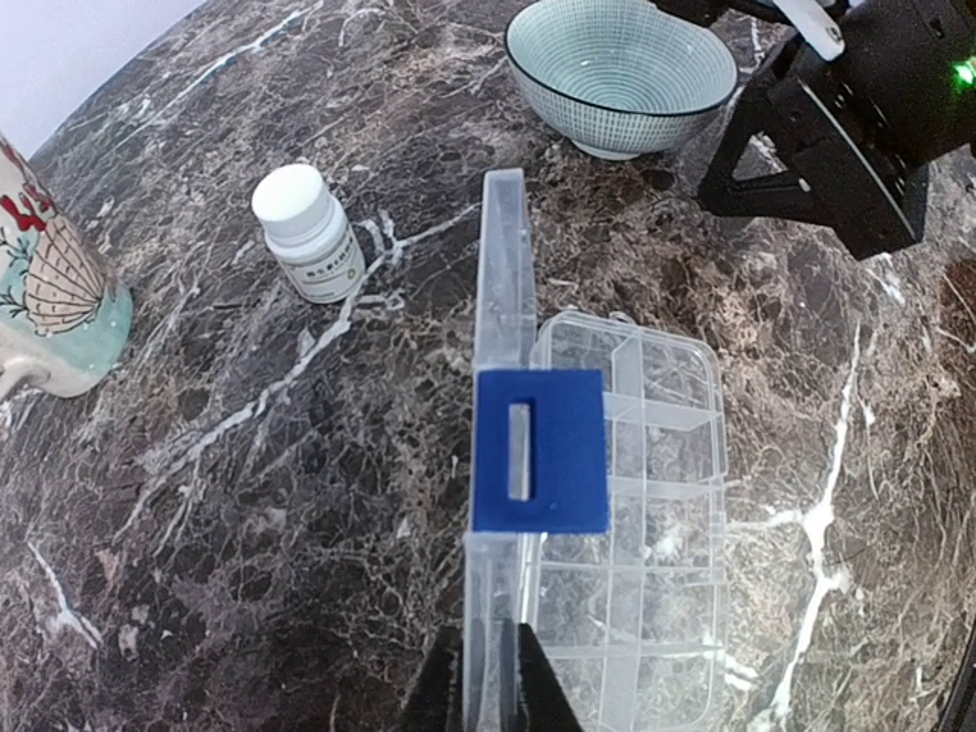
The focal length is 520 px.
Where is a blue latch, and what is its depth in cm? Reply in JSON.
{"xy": [568, 502], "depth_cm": 7.0}
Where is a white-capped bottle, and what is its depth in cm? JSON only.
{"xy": [310, 237], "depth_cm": 18.5}
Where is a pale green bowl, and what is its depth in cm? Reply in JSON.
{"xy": [626, 77], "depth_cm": 24.9}
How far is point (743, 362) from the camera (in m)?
0.202
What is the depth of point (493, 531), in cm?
7.0
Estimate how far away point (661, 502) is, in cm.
17.8
